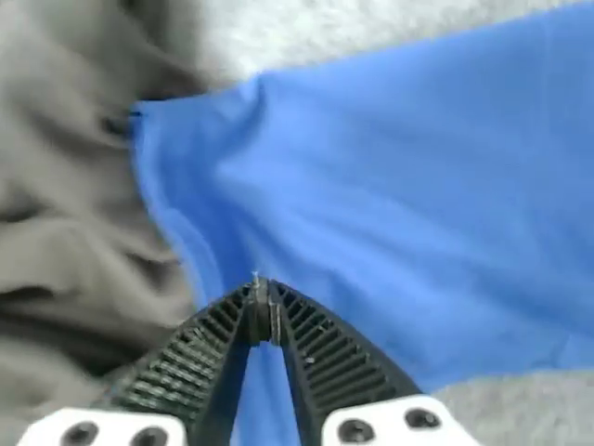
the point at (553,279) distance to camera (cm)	18.0
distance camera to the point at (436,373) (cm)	19.0
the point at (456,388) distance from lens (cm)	19.2
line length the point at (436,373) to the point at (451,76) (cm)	12.7
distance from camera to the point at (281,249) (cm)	18.5
